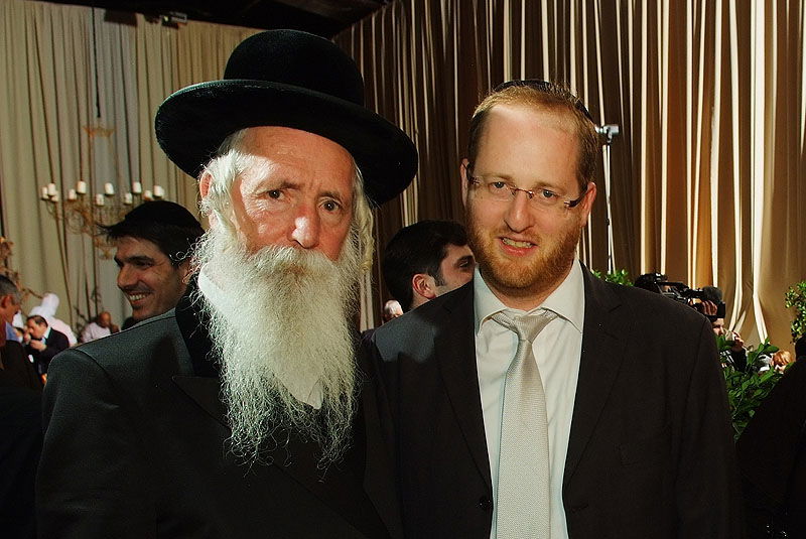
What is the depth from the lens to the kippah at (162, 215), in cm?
125.0
